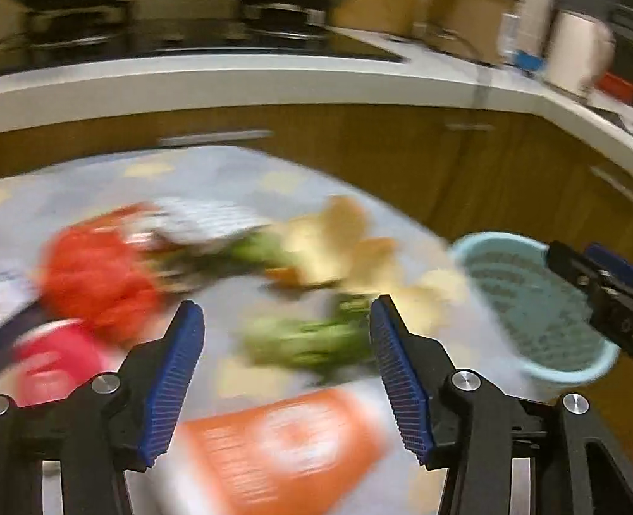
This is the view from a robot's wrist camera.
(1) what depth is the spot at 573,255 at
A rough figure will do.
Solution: 19 centimeters from the camera.
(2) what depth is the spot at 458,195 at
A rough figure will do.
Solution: 85 centimeters from the camera.
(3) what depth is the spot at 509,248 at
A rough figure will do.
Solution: 55 centimeters from the camera.
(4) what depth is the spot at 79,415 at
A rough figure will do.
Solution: 6 centimeters from the camera.
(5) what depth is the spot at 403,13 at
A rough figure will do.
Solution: 103 centimeters from the camera.
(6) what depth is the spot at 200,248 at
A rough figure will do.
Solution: 29 centimeters from the camera.
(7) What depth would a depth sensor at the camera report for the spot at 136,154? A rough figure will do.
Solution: Estimated at 43 centimeters.
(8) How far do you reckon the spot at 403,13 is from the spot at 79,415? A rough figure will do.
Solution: roughly 130 centimeters
